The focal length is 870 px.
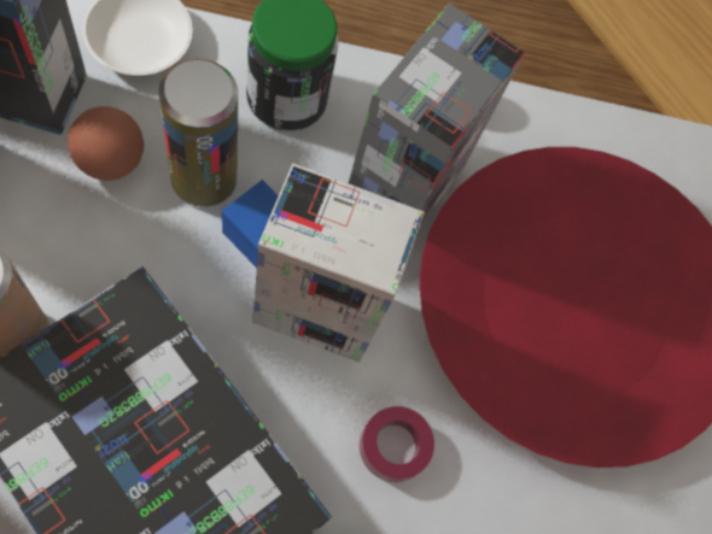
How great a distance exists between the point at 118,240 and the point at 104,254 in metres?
0.02

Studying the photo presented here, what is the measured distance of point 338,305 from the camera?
0.57 metres

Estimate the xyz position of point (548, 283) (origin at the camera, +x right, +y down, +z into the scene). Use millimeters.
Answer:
(157, 14, 714)

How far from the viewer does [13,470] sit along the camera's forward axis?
1.803ft

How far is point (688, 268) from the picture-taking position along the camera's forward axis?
728 mm

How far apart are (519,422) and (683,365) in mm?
150

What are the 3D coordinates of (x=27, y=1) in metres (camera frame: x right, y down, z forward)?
(-0.215, -0.173, 0.573)

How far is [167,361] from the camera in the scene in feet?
1.93

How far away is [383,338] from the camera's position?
0.68 meters

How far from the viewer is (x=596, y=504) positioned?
0.66 metres

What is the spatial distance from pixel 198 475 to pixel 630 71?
129.0cm

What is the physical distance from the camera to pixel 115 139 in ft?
2.15

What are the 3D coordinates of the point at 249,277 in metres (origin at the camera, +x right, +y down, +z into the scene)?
(-0.084, 0.009, 0.685)

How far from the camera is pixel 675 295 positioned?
72.3 cm

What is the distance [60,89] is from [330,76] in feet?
0.69

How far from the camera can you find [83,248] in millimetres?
676

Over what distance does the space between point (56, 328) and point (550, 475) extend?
376 mm
